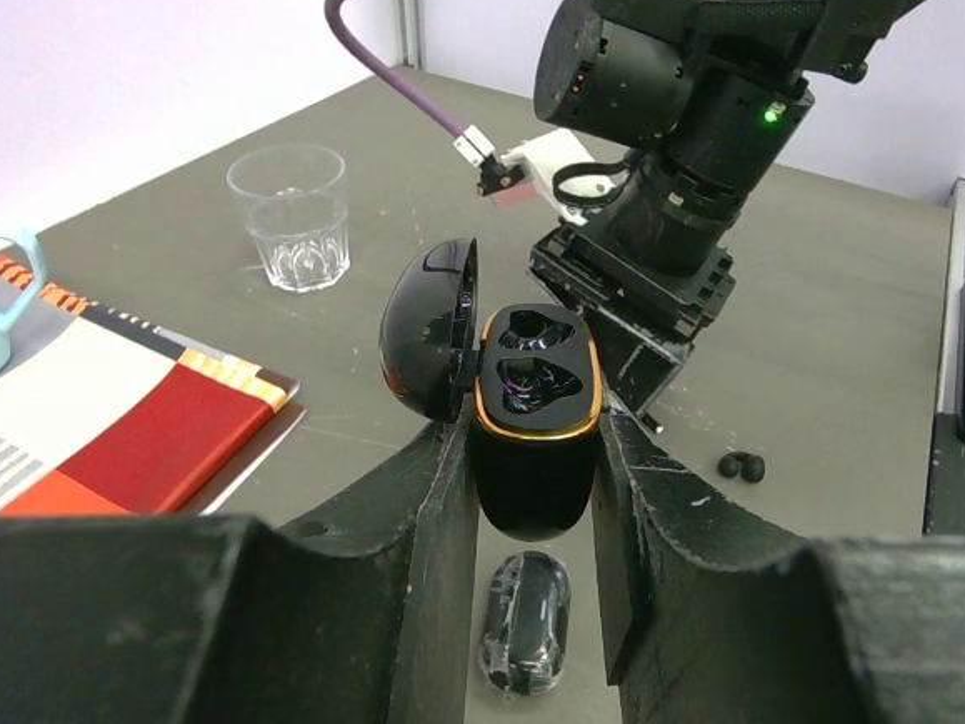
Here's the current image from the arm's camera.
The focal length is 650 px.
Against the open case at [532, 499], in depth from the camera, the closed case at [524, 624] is farther.
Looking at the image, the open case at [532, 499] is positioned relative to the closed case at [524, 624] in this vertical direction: up.
